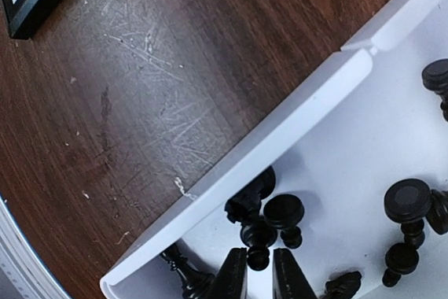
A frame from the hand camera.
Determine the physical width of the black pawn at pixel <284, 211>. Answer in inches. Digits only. 0.5
